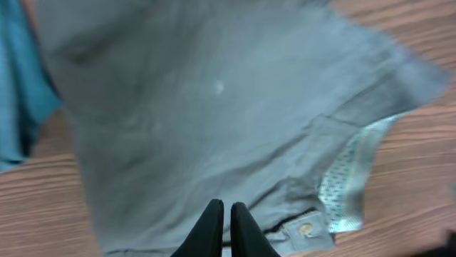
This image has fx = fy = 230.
If the gripper were moved 40 mm forward, would its fingertips stop short of the light-blue garment at (29, 100)? Format: JSON
=> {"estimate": true}
To put the grey garment at (222, 92) where the light-blue garment at (29, 100) is, should it go right or left in the photo? Format: JSON
=> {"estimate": "left"}
Which vertical direction in the image takes the gripper toward the light-blue garment at (29, 100), down or up? Format: JSON
=> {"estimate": "up"}
